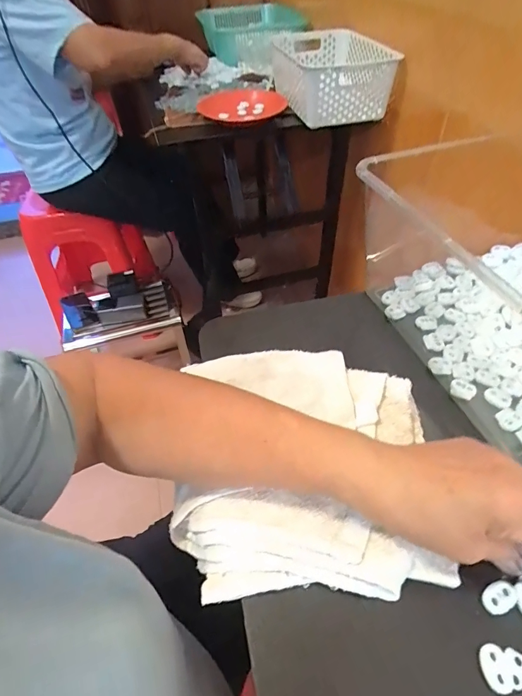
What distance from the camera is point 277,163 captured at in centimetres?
106.4

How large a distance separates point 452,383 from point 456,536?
171 millimetres

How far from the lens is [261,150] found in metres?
0.996

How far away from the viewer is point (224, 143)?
94.6 cm

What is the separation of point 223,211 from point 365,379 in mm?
1090

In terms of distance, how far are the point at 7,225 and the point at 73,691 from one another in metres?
2.260

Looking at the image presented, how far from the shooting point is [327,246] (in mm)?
1171

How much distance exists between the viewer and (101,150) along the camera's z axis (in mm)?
1055

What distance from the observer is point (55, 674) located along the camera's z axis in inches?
7.08

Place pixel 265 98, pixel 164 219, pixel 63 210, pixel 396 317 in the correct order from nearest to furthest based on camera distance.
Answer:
1. pixel 396 317
2. pixel 265 98
3. pixel 63 210
4. pixel 164 219

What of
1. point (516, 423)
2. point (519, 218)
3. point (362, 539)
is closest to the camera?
point (362, 539)

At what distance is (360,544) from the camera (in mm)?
272

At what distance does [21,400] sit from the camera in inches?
9.48

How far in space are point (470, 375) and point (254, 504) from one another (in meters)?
0.237

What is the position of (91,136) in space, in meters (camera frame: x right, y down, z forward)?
(-0.448, -0.558, 1.050)

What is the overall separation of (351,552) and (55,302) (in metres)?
1.623

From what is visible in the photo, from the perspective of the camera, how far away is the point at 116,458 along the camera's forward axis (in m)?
0.305

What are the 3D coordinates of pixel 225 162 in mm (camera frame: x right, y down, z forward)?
(-92, -486, 1040)

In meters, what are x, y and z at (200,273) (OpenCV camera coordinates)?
(-0.249, -0.303, 1.627)

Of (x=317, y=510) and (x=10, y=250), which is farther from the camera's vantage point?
(x=10, y=250)

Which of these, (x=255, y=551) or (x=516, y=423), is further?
(x=516, y=423)

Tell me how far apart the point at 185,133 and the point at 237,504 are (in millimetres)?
859

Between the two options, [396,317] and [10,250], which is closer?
[396,317]
